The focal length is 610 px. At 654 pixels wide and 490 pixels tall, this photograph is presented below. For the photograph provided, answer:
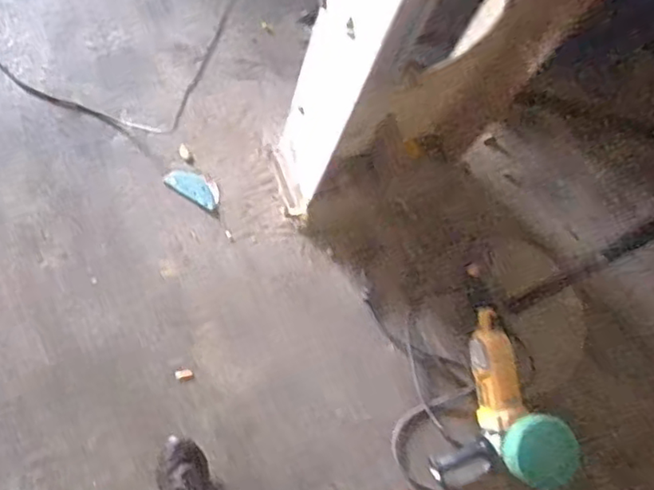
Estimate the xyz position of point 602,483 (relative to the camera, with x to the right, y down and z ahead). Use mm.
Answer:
(611, 546, 1484)

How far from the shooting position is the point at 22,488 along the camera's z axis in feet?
3.901

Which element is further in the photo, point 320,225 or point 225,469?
point 320,225

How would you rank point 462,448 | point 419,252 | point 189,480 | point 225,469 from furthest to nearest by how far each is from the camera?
point 419,252 > point 462,448 > point 225,469 > point 189,480

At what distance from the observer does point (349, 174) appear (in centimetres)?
159.8

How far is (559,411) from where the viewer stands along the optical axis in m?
1.547

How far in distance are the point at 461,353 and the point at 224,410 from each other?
0.586 m

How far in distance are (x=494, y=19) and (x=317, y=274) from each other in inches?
26.48

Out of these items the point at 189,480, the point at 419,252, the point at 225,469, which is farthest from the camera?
the point at 419,252

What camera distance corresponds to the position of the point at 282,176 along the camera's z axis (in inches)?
65.46

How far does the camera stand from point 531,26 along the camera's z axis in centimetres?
128.6

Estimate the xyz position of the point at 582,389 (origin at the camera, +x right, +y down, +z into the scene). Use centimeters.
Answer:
(58.6, 34.5, 154.6)

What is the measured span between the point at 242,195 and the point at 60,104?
1.829ft

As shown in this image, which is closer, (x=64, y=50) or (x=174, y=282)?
(x=174, y=282)

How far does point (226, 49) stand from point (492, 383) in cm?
111.9

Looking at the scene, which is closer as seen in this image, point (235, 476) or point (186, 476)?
point (186, 476)

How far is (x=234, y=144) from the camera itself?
5.414 feet

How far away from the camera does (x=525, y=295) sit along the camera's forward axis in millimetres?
1602

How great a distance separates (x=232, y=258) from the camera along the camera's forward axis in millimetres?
1531

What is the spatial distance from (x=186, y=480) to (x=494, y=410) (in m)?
0.712

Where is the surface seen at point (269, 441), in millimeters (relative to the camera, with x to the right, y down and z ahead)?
(-134, 457, 1381)

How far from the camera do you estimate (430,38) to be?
4.695 feet

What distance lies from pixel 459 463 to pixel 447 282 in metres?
0.431
